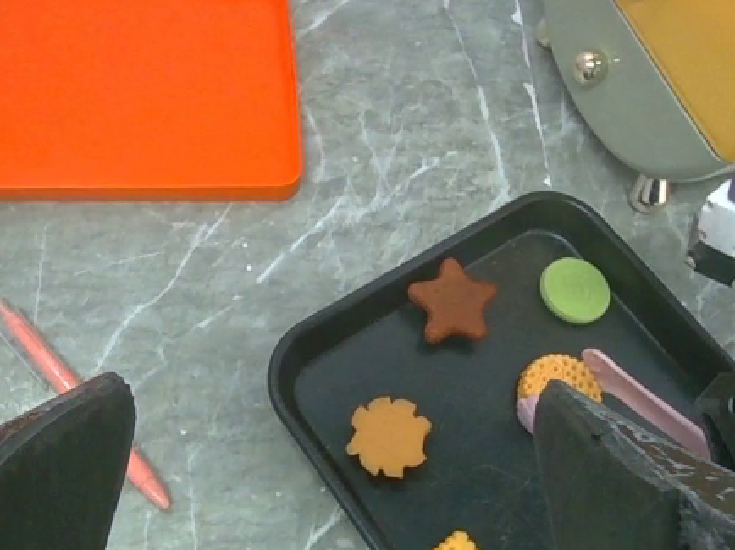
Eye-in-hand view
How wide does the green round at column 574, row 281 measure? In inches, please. ~1.7in
